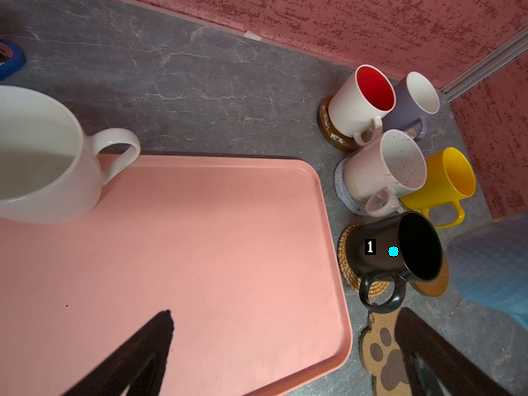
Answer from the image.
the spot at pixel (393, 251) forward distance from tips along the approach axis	151 millimeters
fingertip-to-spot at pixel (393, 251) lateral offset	right: 134 millimeters
